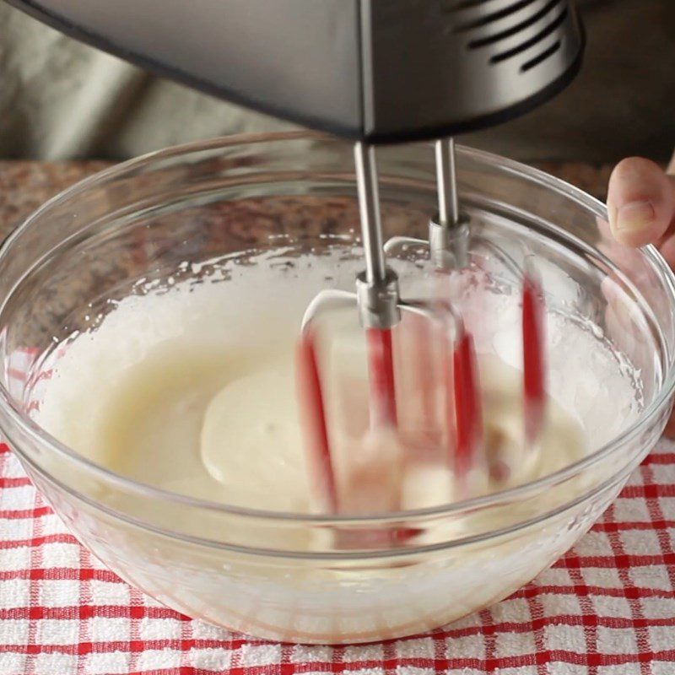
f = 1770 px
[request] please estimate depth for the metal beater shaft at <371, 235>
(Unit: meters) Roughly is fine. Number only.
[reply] 0.62
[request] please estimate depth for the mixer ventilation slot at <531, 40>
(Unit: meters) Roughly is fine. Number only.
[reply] 0.56
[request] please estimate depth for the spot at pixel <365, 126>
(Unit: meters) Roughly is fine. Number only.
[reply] 0.56
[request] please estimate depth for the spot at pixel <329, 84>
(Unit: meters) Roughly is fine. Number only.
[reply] 0.56
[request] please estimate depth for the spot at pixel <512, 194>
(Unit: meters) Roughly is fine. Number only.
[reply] 0.85
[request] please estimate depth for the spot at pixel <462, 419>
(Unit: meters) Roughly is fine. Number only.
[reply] 0.75
